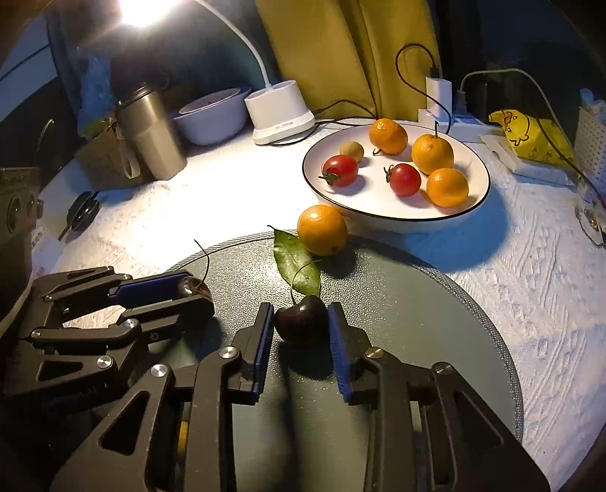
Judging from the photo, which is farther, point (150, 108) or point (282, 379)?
point (150, 108)

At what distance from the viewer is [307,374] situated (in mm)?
114

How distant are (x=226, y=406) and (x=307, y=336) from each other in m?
0.062

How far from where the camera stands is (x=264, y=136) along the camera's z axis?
0.320m

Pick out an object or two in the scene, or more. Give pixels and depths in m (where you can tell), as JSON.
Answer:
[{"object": "white plate", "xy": [398, 223], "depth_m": 0.139}, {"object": "steel tumbler", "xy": [152, 133], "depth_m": 0.265}, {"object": "pale bowl", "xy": [212, 117], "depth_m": 0.316}, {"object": "yellow bag", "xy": [530, 140]}, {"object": "loose orange", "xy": [322, 230], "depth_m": 0.147}, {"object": "green leaf", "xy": [297, 265], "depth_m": 0.162}]

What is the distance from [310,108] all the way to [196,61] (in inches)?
11.11

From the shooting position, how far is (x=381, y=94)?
297mm

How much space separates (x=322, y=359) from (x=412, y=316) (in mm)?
58

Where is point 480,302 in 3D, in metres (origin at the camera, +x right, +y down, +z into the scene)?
(0.117, 0.035, 0.115)

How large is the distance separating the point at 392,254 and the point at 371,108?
303 mm

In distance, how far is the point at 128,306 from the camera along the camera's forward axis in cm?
11.8

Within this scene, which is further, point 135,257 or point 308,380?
point 135,257

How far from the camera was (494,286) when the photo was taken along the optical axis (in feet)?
0.385

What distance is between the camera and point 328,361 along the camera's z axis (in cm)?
11.7

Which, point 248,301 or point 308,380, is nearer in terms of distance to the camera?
point 308,380

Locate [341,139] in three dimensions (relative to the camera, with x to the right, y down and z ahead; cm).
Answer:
(4.6, -12.3, 24.2)

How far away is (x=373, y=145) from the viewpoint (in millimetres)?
243

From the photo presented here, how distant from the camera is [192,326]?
11.6cm
